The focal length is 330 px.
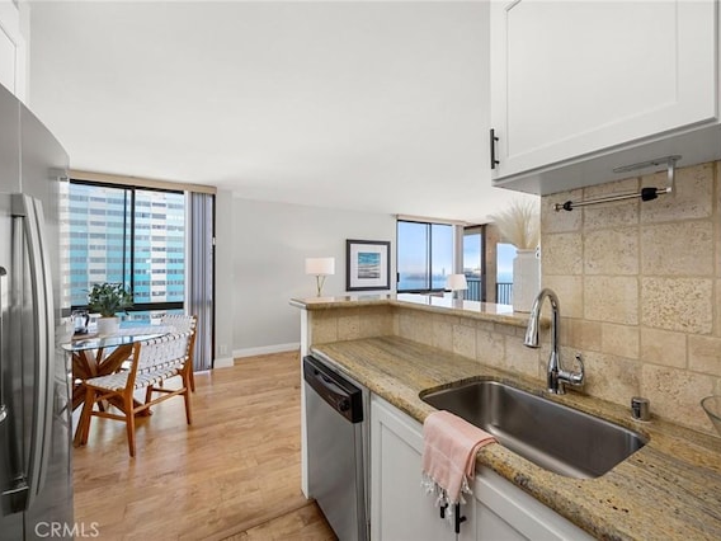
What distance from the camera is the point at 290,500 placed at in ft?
6.33

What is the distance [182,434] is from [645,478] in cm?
299

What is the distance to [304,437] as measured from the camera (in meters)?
1.96

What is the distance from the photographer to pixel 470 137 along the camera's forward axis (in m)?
2.67

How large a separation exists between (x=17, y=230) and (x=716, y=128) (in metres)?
1.57

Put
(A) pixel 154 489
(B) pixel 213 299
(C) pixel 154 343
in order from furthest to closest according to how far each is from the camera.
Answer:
(B) pixel 213 299 > (C) pixel 154 343 > (A) pixel 154 489

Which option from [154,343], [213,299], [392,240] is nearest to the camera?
[154,343]

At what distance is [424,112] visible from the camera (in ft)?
7.39

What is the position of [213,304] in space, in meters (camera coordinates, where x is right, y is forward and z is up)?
(-1.92, 4.42, -0.44)

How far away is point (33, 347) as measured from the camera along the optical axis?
85 centimetres

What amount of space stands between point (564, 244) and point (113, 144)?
11.2ft

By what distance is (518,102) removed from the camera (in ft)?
3.34

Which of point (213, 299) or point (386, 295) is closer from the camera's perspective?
point (386, 295)

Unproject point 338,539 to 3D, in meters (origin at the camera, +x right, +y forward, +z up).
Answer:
(-0.11, 1.63, -1.31)

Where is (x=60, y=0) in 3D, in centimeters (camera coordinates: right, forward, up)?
(-119, 135, 107)

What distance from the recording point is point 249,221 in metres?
5.02

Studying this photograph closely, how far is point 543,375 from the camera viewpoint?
129cm

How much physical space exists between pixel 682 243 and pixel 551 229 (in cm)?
39

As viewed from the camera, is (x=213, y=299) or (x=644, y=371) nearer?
(x=644, y=371)

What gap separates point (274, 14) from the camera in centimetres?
141

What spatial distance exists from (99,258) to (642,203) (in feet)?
16.1

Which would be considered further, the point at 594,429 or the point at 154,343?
the point at 154,343

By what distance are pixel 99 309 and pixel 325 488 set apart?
2579 mm
